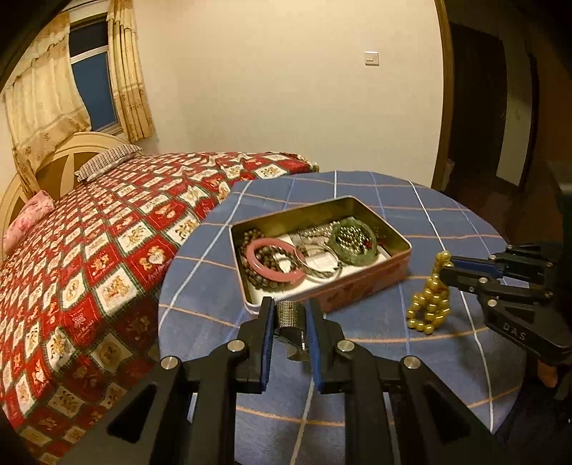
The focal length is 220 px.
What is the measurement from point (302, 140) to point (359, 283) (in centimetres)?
153.4

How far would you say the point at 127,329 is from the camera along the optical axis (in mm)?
291

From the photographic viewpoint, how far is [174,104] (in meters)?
1.824

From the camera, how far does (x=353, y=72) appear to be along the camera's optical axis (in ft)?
3.282

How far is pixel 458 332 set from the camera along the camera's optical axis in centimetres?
18.0

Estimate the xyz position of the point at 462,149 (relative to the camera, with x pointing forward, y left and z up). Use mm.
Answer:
(1376, -1578, 875)

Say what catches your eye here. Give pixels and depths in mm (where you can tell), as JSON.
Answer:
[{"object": "table", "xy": [369, 370], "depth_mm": 62}, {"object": "open pink tin", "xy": [361, 293], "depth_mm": 235}, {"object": "red patterned quilt", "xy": [89, 258]}, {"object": "wristwatch", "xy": [290, 318], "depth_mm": 110}, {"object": "pink bangle", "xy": [275, 261]}]

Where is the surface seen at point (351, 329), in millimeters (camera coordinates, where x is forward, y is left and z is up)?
(213, -67, -87)

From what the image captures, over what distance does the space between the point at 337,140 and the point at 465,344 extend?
1.479 meters

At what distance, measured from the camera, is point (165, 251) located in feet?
1.174

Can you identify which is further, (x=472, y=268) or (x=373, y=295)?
(x=373, y=295)

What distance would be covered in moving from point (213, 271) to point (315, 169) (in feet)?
1.785

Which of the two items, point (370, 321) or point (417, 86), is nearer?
point (370, 321)

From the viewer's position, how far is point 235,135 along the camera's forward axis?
1.796m

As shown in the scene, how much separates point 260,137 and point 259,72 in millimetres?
575

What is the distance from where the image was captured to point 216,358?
0.068 m

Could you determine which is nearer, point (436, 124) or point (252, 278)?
point (252, 278)

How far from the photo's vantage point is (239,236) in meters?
0.312
